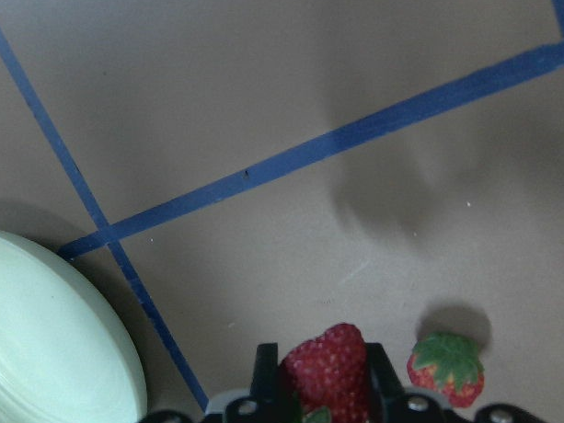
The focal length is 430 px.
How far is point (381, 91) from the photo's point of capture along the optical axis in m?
0.168

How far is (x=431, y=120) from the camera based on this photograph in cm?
16.6

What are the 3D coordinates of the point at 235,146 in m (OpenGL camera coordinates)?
(-0.021, 0.030, -0.198)

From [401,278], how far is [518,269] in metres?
0.048

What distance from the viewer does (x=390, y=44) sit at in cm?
16.1

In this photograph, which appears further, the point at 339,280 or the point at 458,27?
the point at 339,280

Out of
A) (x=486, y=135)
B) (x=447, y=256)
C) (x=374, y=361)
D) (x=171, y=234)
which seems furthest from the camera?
(x=171, y=234)

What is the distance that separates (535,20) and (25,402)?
0.398 m

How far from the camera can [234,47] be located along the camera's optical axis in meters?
0.182

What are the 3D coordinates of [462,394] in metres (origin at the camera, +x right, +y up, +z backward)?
(0.073, -0.075, -0.172)

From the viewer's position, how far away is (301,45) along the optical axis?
17.3 cm

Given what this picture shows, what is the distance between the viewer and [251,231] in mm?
212

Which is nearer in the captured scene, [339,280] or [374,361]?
[374,361]

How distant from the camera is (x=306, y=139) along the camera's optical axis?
18.6 centimetres

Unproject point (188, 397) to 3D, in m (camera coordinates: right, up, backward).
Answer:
(-0.060, -0.120, -0.273)

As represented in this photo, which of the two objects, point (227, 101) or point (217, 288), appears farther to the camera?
point (217, 288)

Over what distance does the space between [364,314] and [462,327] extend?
44mm

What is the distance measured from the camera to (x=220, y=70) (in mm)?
188

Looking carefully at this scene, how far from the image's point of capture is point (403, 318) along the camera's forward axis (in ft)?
0.659

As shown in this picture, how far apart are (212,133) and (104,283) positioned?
4.96 inches

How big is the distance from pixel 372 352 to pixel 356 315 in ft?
0.205

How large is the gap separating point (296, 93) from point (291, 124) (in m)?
0.013

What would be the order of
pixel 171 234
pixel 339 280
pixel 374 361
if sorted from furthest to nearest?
pixel 171 234, pixel 339 280, pixel 374 361
